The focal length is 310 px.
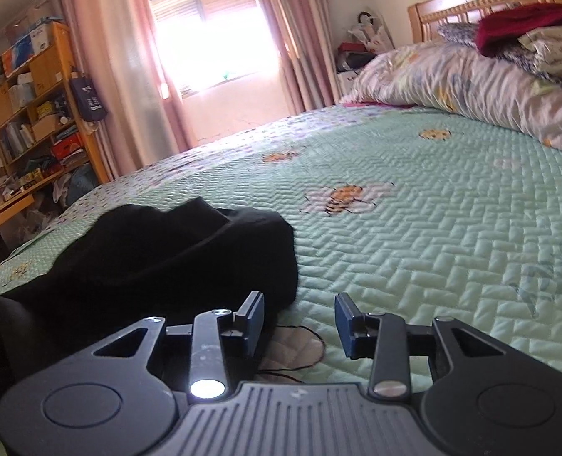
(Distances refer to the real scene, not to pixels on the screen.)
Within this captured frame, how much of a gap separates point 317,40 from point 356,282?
238.4cm

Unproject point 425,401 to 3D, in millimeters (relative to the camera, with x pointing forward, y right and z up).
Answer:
(48, 27, -34)

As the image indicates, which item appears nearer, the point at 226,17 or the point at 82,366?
the point at 82,366

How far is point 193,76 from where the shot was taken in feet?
7.571

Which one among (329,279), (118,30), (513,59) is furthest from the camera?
(118,30)

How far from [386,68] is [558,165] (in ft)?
3.446

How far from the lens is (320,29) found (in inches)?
80.54

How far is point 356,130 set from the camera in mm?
820

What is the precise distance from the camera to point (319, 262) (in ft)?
1.005

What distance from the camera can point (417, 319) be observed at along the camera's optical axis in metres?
0.203

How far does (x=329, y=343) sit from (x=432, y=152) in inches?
16.66

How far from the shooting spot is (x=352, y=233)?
1.105ft

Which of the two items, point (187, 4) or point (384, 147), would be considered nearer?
point (384, 147)

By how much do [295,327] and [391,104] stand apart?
3.549 ft

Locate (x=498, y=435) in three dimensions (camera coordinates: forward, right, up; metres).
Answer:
(0.035, 0.037, -0.037)

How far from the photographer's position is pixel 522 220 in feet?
0.811

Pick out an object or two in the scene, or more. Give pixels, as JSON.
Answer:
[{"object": "window", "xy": [213, 33]}]

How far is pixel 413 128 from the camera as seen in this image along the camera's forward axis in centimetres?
68.5
